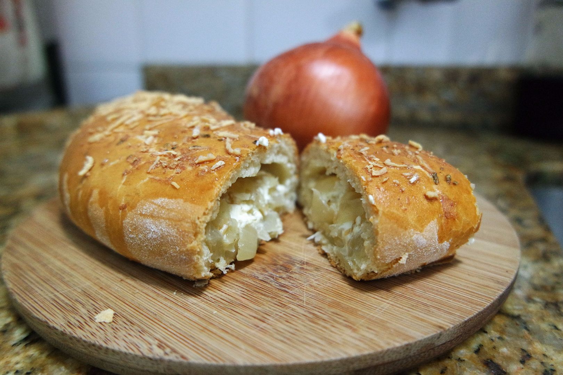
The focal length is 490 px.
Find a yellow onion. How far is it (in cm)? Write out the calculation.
Pixel: (320, 90)
Edges: (245, 98), (384, 84)
Apparent span = sqrt((384 - 245)^2 + (98 - 84)^2) = 140 px
True span ≈ 8.2 cm
Distance from the camera = focal length * true span / apparent span = 490 * 8.2 / 140 = 28.7 cm
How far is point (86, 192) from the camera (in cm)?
22.9
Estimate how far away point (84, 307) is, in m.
0.20
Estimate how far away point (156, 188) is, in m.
0.21
